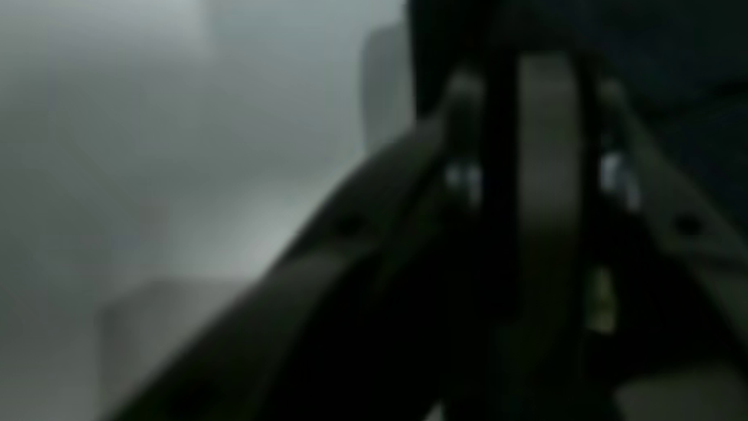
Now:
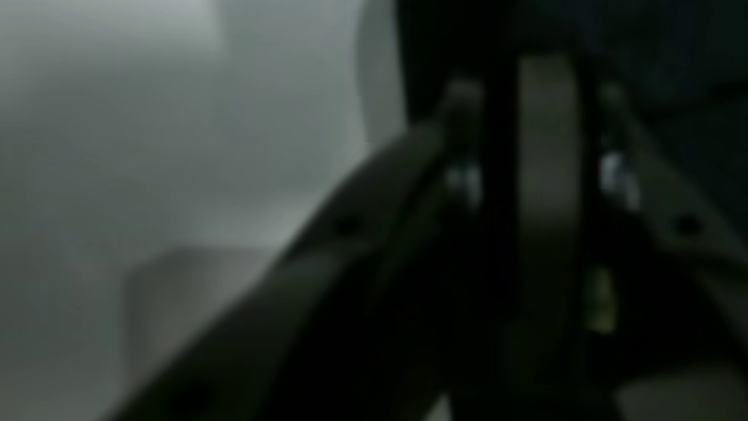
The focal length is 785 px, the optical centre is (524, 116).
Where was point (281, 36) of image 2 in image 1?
[276, 60]
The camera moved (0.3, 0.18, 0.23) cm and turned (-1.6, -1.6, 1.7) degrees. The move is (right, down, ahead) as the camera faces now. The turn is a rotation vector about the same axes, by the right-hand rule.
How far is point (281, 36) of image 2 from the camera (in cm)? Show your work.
Match in image 1: (276, 60)
Lens distortion: small
Corrected for the turn = (276, 60) rotated by (1.6, 1.6, -1.7) degrees = (298, 46)
Disparity in x = 298 - 281 = 17 px
Pixels from centre = 298 - 524 = -226 px
Depth = (focal length * move right - pixels from centre * move ahead) / disparity = (785 * 0.3 - (-226) * 0.23) / 17 = (235.5 - (-51.98)) / 17 = 287.48 / 17 = 16.9 cm
